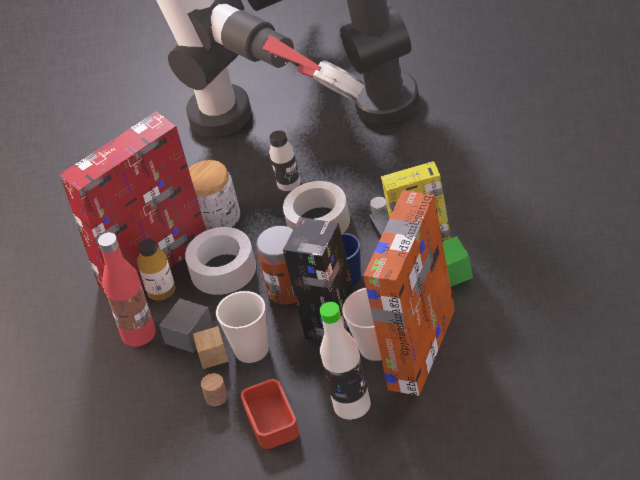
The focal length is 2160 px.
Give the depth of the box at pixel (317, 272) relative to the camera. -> 3.46 m
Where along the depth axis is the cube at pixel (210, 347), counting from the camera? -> 3.56 m
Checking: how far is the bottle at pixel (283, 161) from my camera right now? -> 3.80 m
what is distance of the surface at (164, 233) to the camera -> 3.71 m
